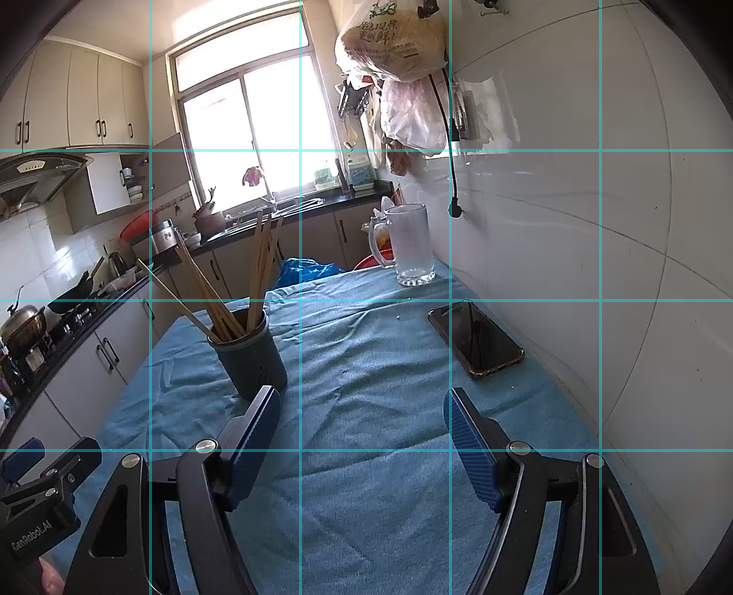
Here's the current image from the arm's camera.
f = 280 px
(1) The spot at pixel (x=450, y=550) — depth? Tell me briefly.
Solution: The camera is 5.9 in from the spot at pixel (x=450, y=550).
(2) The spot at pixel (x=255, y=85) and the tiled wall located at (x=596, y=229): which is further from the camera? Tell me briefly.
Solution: The spot at pixel (x=255, y=85) is farther.
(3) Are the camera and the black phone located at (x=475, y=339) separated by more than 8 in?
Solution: Yes
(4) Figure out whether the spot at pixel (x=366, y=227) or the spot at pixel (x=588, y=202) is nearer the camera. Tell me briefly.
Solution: Pretty sure it's the spot at pixel (x=588, y=202).
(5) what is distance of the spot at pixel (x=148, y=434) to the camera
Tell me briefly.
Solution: Roughly 12.0 in from the viewpoint.
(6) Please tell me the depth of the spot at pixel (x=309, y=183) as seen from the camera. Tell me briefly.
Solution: 75.1 in or so.
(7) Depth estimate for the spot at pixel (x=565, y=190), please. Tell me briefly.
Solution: 12.0 in, roughly.
